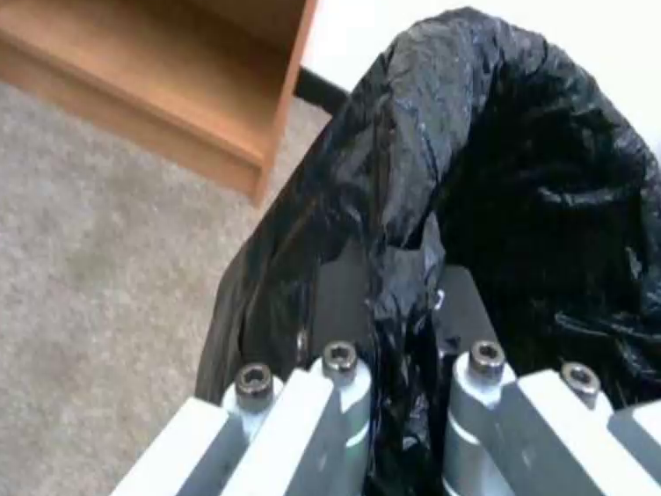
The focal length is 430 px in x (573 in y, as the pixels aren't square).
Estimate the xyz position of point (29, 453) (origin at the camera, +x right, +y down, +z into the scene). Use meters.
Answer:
(-0.257, 0.132, 0.373)

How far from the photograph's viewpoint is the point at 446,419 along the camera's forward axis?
9.7cm

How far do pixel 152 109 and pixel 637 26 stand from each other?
88.5 cm

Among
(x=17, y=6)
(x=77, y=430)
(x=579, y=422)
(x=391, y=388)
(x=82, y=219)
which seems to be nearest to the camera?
(x=579, y=422)

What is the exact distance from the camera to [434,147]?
4.97 inches

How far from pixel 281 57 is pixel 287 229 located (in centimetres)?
75.0

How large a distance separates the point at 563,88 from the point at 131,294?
18.23 inches

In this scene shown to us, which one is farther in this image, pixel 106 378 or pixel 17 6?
pixel 17 6

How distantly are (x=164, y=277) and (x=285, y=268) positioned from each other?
17.72 inches

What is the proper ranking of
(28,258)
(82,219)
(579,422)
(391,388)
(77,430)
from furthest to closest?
(82,219) → (28,258) → (77,430) → (391,388) → (579,422)

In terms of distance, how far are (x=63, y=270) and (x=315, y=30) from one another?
578mm

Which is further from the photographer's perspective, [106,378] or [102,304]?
[102,304]

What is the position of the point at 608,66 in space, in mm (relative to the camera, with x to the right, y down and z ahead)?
(567, -277, 854)

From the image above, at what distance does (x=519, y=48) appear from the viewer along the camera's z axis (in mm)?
175

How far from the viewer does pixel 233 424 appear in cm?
8.1

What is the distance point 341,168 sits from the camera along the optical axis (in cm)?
12.7

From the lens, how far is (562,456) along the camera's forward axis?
0.07 meters

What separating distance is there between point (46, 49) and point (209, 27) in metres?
0.28

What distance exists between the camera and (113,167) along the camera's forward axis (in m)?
0.60

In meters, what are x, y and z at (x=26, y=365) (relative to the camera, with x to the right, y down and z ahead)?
(-0.285, 0.083, 0.411)

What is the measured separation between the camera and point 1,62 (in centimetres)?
58.8

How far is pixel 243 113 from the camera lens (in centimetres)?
67.3

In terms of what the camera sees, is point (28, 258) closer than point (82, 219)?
Yes
